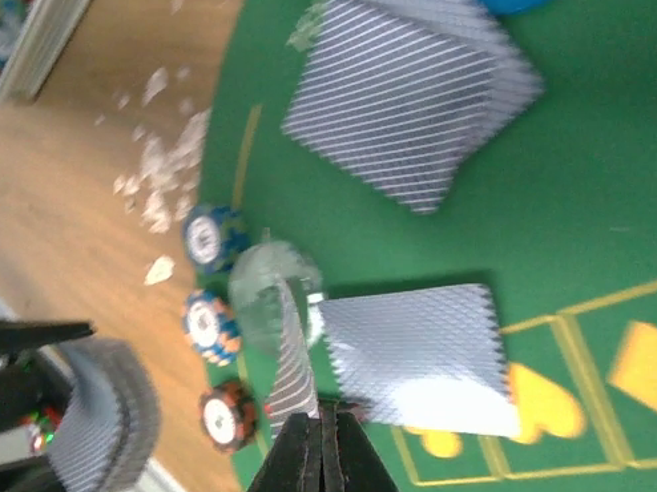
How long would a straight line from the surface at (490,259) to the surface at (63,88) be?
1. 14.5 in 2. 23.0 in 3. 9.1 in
1
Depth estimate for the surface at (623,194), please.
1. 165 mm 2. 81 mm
1
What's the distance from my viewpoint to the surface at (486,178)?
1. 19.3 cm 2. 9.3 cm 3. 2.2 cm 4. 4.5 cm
1
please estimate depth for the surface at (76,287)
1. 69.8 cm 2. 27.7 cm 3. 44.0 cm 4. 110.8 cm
3
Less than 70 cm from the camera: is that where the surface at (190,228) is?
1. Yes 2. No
1
